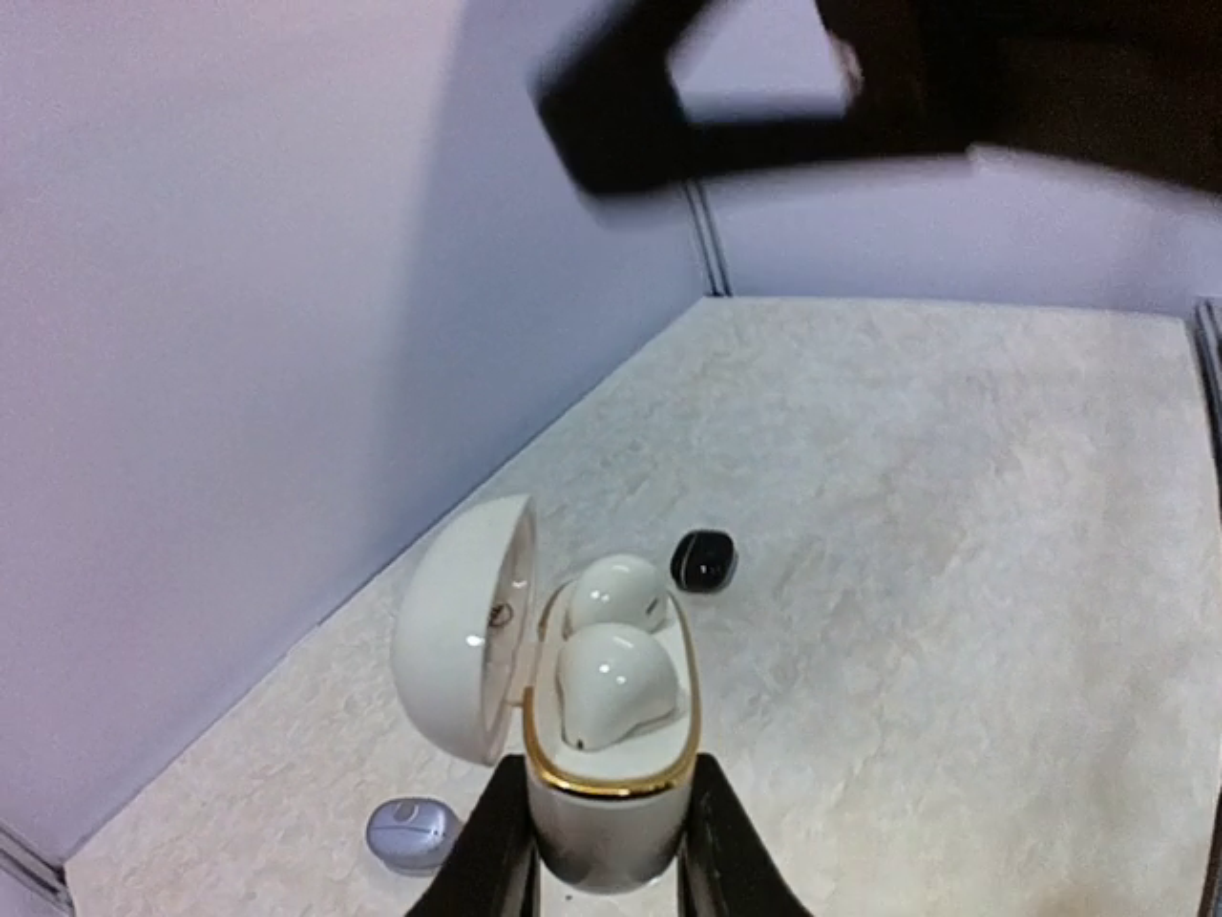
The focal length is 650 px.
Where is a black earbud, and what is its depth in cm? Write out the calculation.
Pixel: (703, 560)
Opposite edges: (671, 561), (736, 561)
Size in pixels = 736 - 671 = 65 px
Real size ~ 4.9 cm
Depth = focal length * real size / size in pixels = 650 * 4.9 / 65 = 49.0 cm
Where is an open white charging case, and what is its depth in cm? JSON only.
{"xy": [596, 818], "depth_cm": 6.8}
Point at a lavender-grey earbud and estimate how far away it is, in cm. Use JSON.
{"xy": [413, 833], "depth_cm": 33.7}
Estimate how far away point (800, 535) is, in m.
0.498
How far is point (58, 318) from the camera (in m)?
0.389
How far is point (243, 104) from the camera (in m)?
0.474
